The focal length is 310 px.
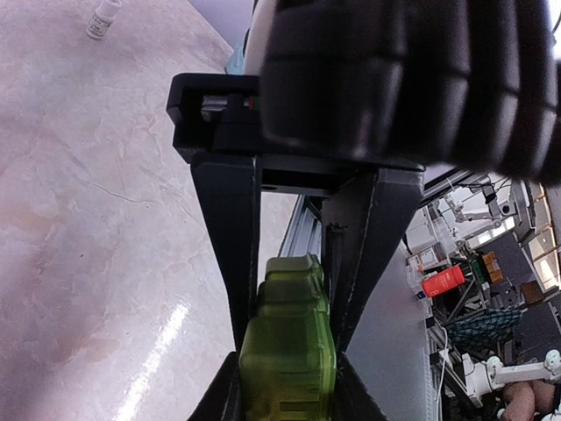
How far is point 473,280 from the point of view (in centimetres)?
325.0

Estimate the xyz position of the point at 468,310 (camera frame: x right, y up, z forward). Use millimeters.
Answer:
(2230, -1190, 3106)

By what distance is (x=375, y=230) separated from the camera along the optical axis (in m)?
0.099

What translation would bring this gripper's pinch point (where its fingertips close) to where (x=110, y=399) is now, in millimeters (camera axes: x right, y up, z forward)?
(-113, -73, 61)

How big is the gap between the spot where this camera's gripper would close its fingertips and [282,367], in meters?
0.029

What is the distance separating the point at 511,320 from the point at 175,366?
308.4cm

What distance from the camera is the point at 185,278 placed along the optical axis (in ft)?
0.840

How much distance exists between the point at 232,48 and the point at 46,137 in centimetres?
49.1

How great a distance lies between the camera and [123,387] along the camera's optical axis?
0.167 metres

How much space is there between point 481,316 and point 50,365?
3244 millimetres

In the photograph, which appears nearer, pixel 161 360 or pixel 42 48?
pixel 161 360

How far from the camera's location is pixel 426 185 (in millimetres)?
751

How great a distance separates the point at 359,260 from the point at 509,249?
422.1 centimetres

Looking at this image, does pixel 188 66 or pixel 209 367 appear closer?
pixel 209 367

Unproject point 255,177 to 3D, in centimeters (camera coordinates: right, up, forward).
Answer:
(-0.8, 1.0, 9.4)

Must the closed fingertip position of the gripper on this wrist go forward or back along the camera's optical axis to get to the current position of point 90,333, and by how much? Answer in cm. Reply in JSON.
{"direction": "forward", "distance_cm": 7.5}

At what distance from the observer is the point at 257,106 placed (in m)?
0.094

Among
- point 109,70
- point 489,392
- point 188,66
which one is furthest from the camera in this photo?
point 489,392

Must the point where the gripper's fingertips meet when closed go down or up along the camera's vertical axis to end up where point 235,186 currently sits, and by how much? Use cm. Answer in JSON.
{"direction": "up", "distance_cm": 5.8}

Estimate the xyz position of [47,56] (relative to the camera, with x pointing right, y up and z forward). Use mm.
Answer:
(-237, 157, 224)

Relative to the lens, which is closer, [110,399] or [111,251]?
[110,399]

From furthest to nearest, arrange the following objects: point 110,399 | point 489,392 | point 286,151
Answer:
point 489,392
point 110,399
point 286,151

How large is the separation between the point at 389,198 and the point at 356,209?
17 mm

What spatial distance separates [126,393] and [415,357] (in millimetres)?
591

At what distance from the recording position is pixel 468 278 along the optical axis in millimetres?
3365

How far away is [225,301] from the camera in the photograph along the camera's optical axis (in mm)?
279

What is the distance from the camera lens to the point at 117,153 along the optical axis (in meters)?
0.256
